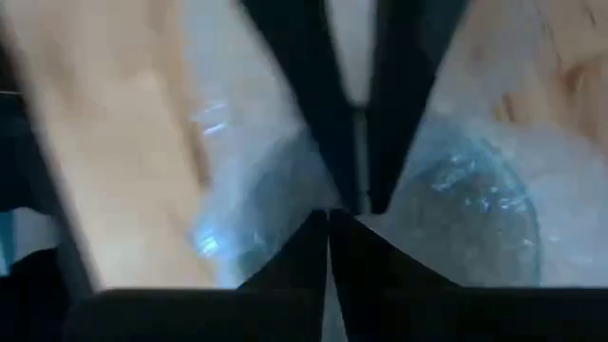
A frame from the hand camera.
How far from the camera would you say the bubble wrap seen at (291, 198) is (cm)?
18.8 centimeters
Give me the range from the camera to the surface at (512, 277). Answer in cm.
17.5 centimeters
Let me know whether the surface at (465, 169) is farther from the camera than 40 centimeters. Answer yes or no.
No
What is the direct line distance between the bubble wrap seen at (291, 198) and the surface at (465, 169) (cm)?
10.0 centimeters
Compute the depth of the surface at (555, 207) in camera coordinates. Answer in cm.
17.1 centimeters
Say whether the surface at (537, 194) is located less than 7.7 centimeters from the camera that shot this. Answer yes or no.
No
